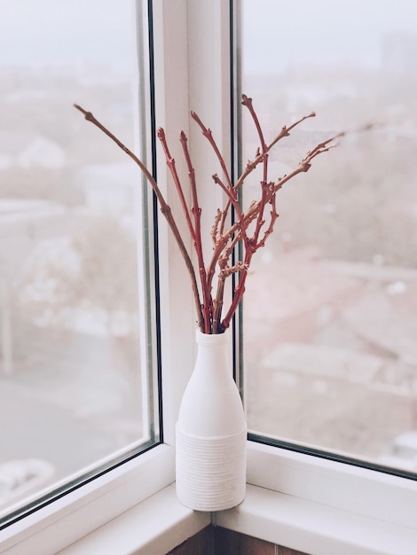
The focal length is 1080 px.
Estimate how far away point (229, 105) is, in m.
1.418
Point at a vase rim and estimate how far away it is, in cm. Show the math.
Location: (209, 337)
Edge pixels: (195, 338), (227, 335)
Size in the image = sqrt((227 - 195)^2 + (338 - 335)^2) = 32 px
Actual size: about 3.9 cm
Depth = focal length * actual size / size in the image = 1080 * 3.9 / 32 = 131.6 cm
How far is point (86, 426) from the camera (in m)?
1.358
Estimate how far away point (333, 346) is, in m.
1.393
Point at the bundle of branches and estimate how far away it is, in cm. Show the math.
Location: (221, 228)
Edge pixels: (213, 332), (242, 97)
Size in the image = sqrt((242 - 213)^2 + (332 - 97)^2) = 237 px
Actual size: about 28.7 cm
Depth = focal length * actual size / size in the image = 1080 * 28.7 / 237 = 130.8 cm
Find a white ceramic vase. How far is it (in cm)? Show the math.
Location: (211, 432)
Edge pixels: (211, 336), (211, 510)
Size in the image = 510 - 336 = 174 px
Actual size: about 21.5 cm
Depth = focal length * actual size / size in the image = 1080 * 21.5 / 174 = 133.4 cm
